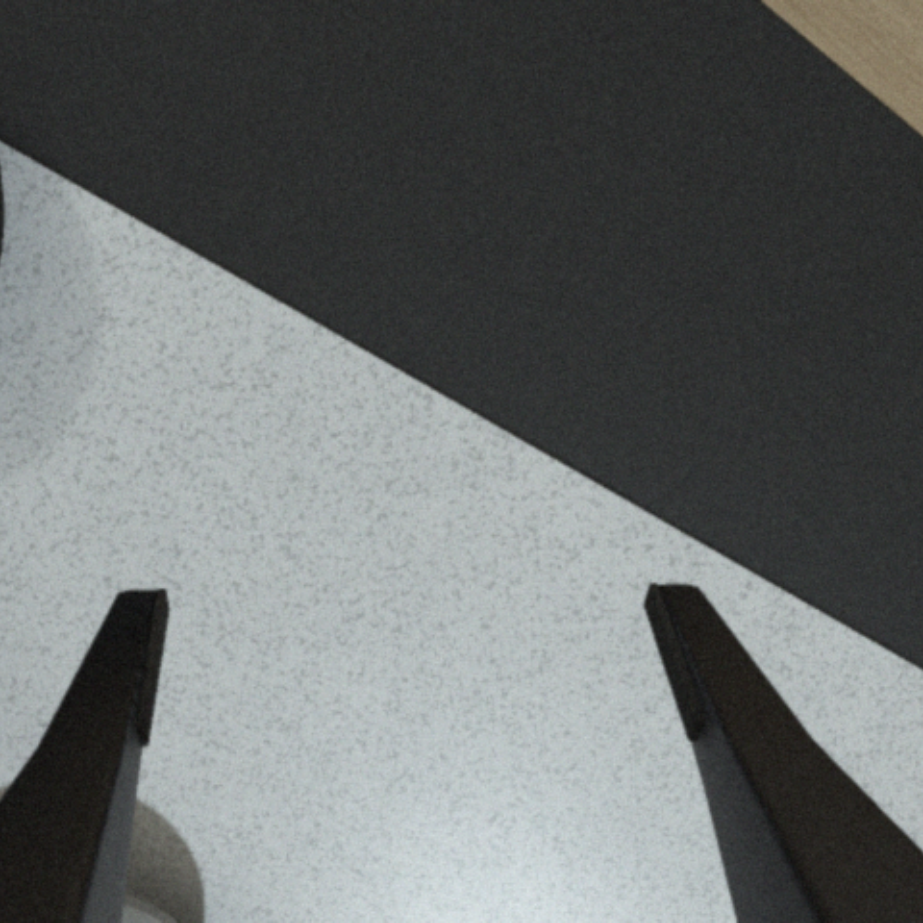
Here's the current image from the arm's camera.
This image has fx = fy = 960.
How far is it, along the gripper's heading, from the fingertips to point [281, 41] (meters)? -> Point [281, 41]: 0.138 m.
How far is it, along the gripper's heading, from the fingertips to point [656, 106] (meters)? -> Point [656, 106]: 0.134 m.
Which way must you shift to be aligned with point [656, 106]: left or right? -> Right, judging by the image.
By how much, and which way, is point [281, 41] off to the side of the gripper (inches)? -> 0.9 in to the left or so.
